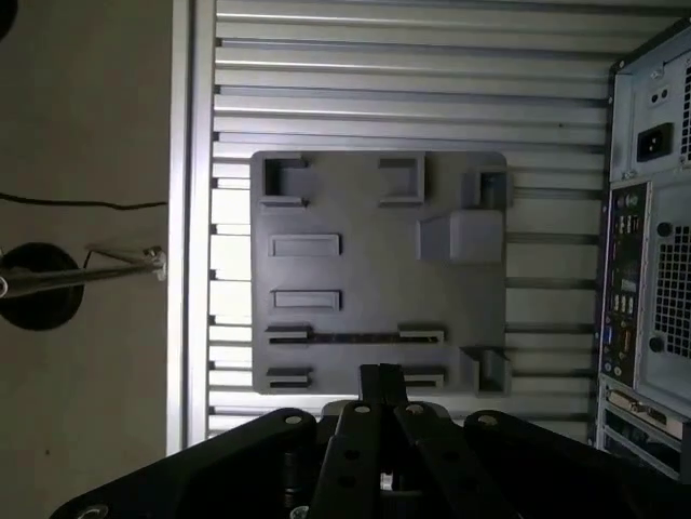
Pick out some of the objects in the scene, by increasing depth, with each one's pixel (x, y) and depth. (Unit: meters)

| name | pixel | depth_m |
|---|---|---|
| gray plastic block | [463, 236] | 0.225 |
| gray plastic block | [295, 378] | 0.344 |
| gray plastic block | [428, 377] | 0.344 |
| gray plastic block | [491, 188] | 0.345 |
| gray plastic block | [436, 333] | 0.345 |
| gray plastic block | [292, 331] | 0.347 |
| gray plastic block | [283, 300] | 0.353 |
| gray plastic block | [298, 244] | 0.354 |
| gray plastic block | [490, 372] | 0.356 |
| gray plastic block | [404, 175] | 0.357 |
| gray plastic block | [285, 178] | 0.358 |
| thin dark strip | [563, 194] | 0.366 |
| thin dark strip | [511, 237] | 0.368 |
| thin dark strip | [510, 282] | 0.369 |
| thin dark strip | [565, 329] | 0.371 |
| thin dark strip | [576, 373] | 0.372 |
| metal pole | [17, 283] | 0.455 |
| black round stand base | [52, 309] | 1.112 |

